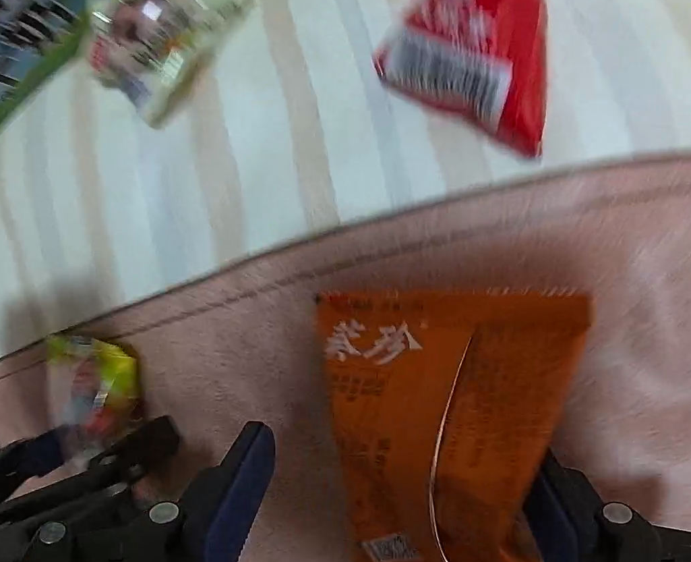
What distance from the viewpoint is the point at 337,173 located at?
0.122 m

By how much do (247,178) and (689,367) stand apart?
151 mm

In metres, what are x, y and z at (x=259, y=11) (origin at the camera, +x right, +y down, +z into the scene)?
(-0.035, -0.102, 0.130)

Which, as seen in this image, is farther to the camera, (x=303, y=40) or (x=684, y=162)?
(x=303, y=40)

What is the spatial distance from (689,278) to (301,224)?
0.119 meters

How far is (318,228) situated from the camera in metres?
0.125

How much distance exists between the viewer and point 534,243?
10.6 centimetres

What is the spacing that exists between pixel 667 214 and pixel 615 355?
1.76 inches

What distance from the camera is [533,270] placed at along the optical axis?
106 millimetres

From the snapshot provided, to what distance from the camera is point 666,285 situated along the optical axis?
9.1 cm

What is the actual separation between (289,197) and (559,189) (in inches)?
3.18

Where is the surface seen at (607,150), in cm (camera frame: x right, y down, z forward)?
(7.2, -3.9, 9.5)

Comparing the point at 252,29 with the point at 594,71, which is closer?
the point at 594,71

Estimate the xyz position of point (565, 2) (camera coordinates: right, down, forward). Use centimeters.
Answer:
(6.6, -9.2, 9.6)

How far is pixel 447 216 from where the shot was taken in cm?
11.4

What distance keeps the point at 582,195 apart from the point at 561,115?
0.080 feet

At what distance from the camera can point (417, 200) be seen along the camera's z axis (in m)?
0.116

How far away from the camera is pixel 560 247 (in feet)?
0.339

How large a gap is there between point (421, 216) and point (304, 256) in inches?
1.51

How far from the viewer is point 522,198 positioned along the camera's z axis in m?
0.106

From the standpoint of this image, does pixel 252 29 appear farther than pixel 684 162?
Yes
